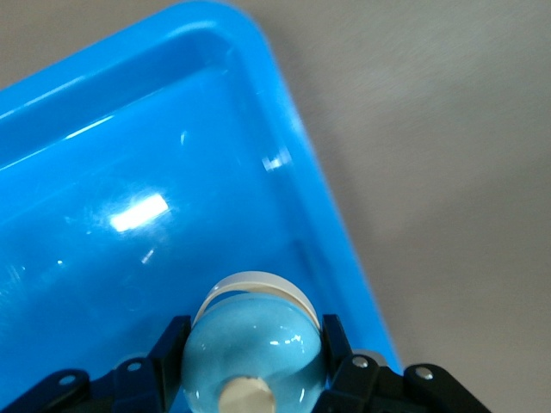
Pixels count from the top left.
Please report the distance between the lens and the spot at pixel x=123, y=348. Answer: Roughly 21.1 cm.
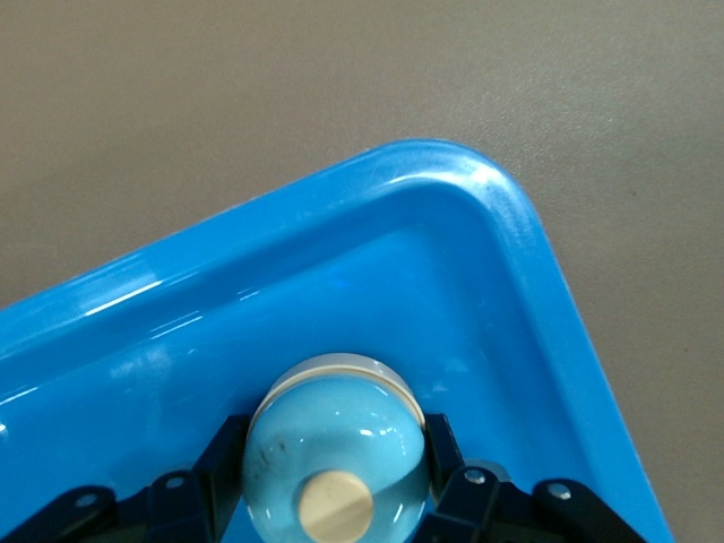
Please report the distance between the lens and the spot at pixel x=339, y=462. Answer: Roughly 11.7 cm.
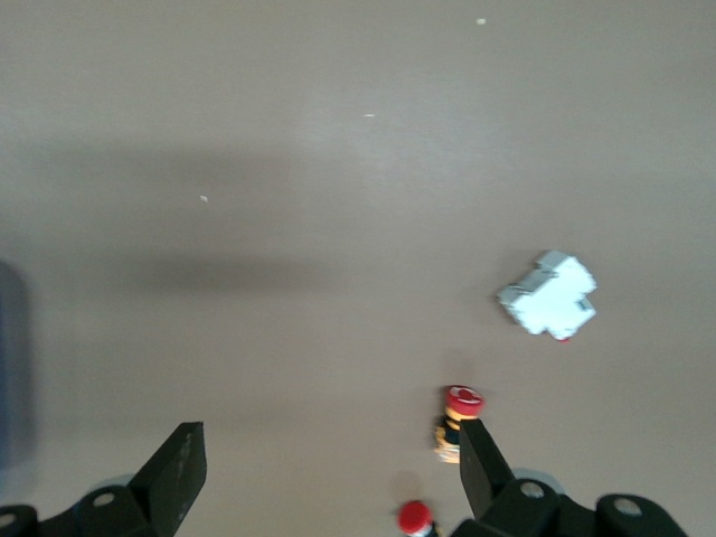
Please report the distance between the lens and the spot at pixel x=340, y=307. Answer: Roughly 43.2 cm.
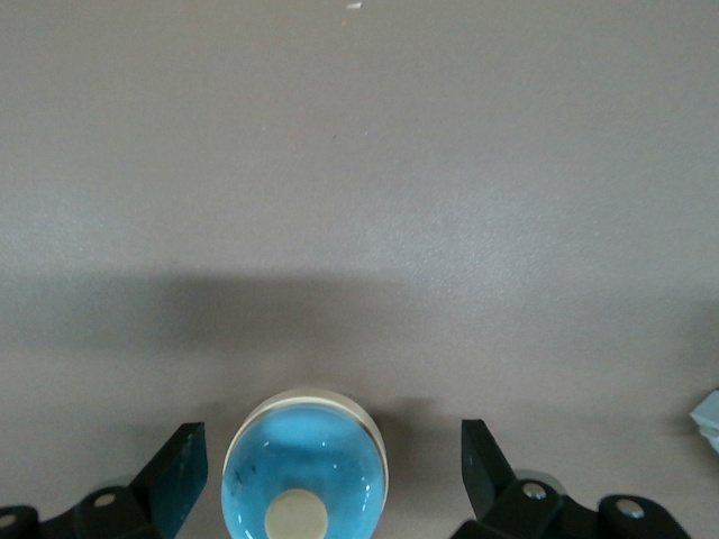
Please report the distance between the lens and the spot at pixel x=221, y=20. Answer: Roughly 17.8 cm.
